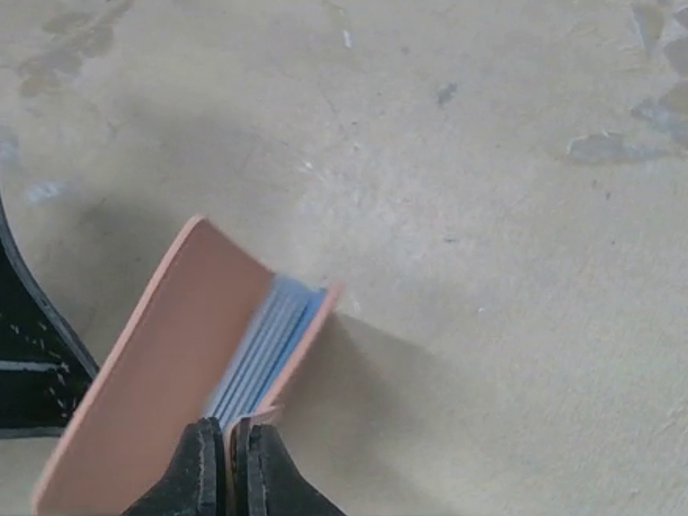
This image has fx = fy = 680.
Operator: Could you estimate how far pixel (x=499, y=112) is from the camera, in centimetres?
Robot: Around 28 cm.
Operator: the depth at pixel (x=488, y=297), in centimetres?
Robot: Around 26 cm.
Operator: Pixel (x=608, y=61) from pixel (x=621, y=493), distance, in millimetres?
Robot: Around 161 mm.
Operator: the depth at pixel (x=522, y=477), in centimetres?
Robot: Around 24 cm.
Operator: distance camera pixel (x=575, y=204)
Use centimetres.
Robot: Around 27 cm.
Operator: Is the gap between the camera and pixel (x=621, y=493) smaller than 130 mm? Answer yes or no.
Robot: No.
